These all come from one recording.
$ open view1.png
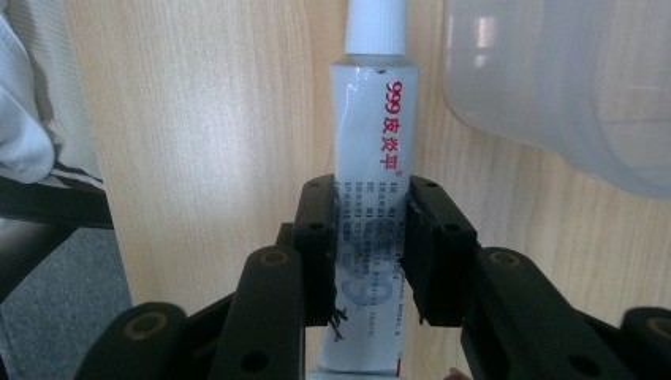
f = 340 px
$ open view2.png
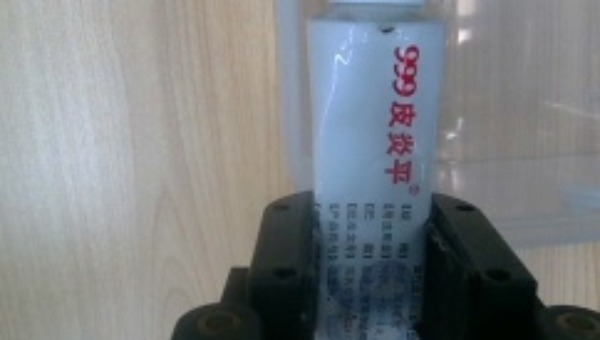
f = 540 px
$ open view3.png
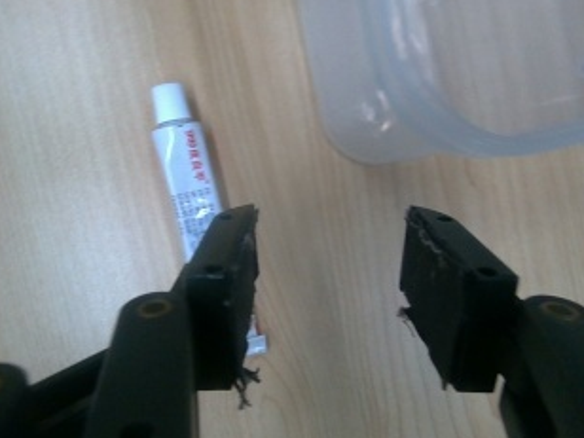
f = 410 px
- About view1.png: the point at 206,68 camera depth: 0.171 m
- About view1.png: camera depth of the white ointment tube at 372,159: 0.091 m
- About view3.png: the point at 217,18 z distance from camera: 0.193 m
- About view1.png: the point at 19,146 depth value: 0.249 m
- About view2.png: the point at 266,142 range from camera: 0.244 m
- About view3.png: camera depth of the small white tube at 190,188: 0.178 m
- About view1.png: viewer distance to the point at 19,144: 0.248 m
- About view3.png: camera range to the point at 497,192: 0.218 m
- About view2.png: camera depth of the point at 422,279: 0.094 m
